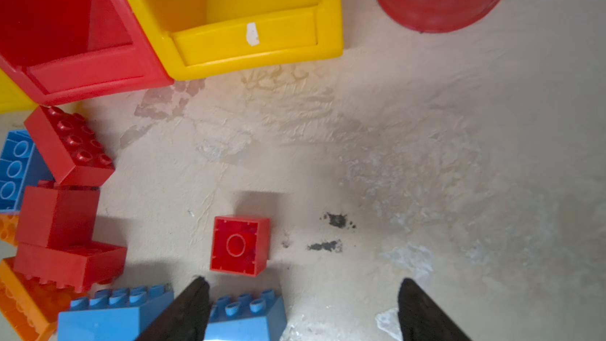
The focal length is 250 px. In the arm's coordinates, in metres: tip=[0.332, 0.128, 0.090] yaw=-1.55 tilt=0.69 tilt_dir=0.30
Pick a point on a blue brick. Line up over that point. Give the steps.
Blue brick: pixel (109, 318)
Where the gripper would land: (324, 260)
Gap right in the image ≈ -0.137 m
Gap up in the image ≈ -0.032 m
Image right, in the arm's axes = (cos(yaw), sin(yaw)) = (cos(-1.55), sin(-1.55)) = (0.021, -1.000)
Image up, in the arm's axes = (-sin(yaw), cos(yaw)) = (1.000, 0.021)
Move = gap right · image right + gap up · image up = -0.137 · (0.021, -1.000) + (-0.032) · (1.000, 0.021) = (-0.035, 0.136) m
New position = tip + move = (0.332, 0.128) + (-0.035, 0.136) = (0.297, 0.264) m
Length of the move = √((-0.035)² + 0.136²) = 0.140 m
Lined up before moving (within 0.02 m)? 0.140 ≥ 0.02, so no
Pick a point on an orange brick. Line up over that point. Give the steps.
Orange brick: pixel (29, 303)
Where the gripper would land: (324, 260)
Gap right in the image ≈ -0.207 m
Gap up in the image ≈ -0.029 m
Image right, in the arm's axes = (cos(yaw), sin(yaw)) = (cos(-1.55), sin(-1.55)) = (0.021, -1.000)
Image up, in the arm's axes = (-sin(yaw), cos(yaw)) = (1.000, 0.021)
Move = gap right · image right + gap up · image up = -0.207 · (0.021, -1.000) + (-0.029) · (1.000, 0.021) = (-0.033, 0.206) m
New position = tip + move = (0.332, 0.128) + (-0.033, 0.206) = (0.299, 0.334) m
Length of the move = √((-0.033)² + 0.206²) = 0.209 m
Lined up before moving (within 0.02 m)? 0.209 ≥ 0.02, so no
